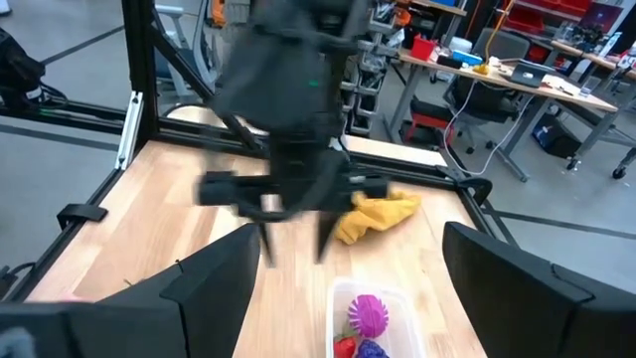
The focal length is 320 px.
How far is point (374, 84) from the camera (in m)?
2.24
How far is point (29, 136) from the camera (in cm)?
182.2
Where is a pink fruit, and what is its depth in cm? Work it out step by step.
Position in the image: (368, 308)
Edge pixels: (355, 329), (381, 302)
Size in the image = √((381 - 355)² + (329 - 302)²) = 37 px
Physical size ≈ 4.9 cm
Depth = focal length × physical size / size in the image = 320 × 4.9 / 37 = 42.4 cm
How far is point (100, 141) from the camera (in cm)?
193.5
